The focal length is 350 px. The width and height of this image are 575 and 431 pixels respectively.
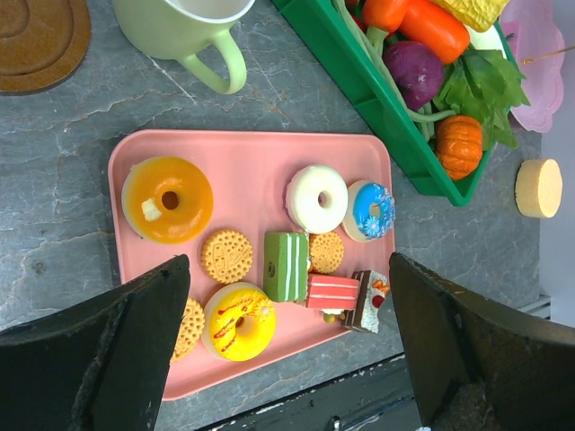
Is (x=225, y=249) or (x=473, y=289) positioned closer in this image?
(x=225, y=249)

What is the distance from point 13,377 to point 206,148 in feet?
0.88

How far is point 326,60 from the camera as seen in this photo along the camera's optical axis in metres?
0.37

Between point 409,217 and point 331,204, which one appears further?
point 409,217

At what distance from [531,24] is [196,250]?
0.72 meters

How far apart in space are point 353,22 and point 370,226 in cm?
19.9

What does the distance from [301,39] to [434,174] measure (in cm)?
21.0

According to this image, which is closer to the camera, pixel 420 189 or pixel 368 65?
pixel 368 65

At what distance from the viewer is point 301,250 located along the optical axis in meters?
0.34

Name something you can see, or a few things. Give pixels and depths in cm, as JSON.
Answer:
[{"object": "brown cake slice", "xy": [368, 301], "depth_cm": 37.3}]

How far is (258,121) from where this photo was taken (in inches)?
13.38

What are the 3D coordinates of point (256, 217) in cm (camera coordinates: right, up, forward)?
(-3.5, -0.1, 33.8)

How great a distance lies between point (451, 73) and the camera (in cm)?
41.0

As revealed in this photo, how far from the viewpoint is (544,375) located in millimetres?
57

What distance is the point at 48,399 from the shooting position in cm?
6.5

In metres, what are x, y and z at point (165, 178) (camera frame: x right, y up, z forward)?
(-0.094, 0.028, 0.260)

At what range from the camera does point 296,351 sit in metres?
0.35

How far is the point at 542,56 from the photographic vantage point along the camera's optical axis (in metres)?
0.65
